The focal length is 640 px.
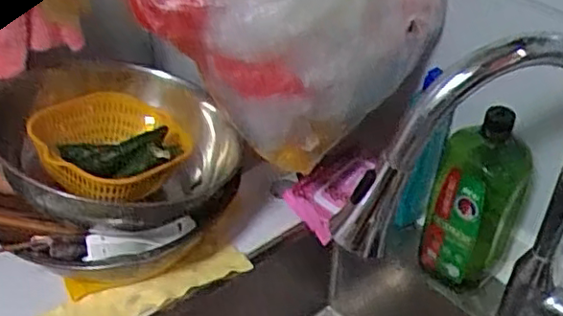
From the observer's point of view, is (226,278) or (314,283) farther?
(314,283)

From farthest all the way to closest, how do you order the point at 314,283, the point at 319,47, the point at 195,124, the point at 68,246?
1. the point at 314,283
2. the point at 195,124
3. the point at 68,246
4. the point at 319,47

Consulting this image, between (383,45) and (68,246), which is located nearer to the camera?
(383,45)

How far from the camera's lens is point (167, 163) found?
0.763m

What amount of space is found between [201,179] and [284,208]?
125 millimetres

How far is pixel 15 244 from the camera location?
0.742m

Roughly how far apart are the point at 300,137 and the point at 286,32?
147 mm

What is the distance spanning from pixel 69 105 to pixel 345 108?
400 mm

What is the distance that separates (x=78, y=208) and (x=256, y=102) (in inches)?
8.91

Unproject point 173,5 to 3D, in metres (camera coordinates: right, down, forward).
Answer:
(-0.101, -0.143, 0.606)

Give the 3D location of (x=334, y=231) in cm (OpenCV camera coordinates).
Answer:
(4.8, 6.7, 58.9)

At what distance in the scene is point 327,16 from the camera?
621mm

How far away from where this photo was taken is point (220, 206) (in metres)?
0.794

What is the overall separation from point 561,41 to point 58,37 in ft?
2.103

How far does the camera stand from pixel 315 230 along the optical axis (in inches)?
34.66

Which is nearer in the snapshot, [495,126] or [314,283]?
[495,126]

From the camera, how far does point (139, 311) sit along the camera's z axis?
0.799 m

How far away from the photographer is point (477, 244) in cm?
78.5

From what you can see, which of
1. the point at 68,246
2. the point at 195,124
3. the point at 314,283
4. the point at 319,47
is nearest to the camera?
the point at 319,47

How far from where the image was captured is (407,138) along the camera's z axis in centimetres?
52.6

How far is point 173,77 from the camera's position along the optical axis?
912 millimetres

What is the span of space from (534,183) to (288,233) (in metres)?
0.328

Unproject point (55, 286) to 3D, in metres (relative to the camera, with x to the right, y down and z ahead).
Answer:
(-0.275, 0.157, 0.787)
